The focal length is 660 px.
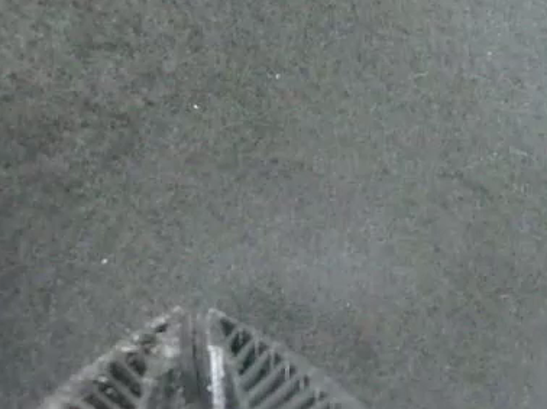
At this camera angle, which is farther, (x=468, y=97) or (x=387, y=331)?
(x=468, y=97)

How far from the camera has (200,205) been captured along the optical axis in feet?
0.511

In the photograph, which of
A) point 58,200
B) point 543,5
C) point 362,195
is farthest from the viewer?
point 543,5

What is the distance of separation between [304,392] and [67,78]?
3.70 inches

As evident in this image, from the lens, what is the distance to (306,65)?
6.78 inches

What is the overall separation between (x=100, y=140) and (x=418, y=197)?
0.268 feet

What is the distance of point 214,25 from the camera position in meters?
0.168

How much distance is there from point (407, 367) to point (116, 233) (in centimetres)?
7.8

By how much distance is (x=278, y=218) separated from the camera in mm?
161

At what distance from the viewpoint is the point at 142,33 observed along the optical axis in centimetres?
16.2

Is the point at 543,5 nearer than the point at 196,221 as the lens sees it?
No

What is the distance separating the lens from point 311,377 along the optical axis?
108mm

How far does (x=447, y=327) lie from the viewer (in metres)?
0.167

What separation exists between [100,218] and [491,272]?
101 mm

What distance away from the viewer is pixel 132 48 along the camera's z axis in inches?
6.30

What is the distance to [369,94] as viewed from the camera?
0.176 meters

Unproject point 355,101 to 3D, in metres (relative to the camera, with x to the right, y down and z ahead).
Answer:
(0.021, -0.027, 0.174)

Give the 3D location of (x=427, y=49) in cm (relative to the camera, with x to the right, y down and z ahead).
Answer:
(4.2, -4.2, 18.4)

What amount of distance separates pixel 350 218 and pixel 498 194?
44 millimetres

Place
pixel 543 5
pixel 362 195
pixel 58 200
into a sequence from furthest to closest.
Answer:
pixel 543 5 → pixel 362 195 → pixel 58 200

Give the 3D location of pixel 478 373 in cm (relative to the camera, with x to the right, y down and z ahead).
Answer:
(5.2, 4.3, 16.7)

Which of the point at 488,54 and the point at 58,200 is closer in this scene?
the point at 58,200

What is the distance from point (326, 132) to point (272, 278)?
0.041m
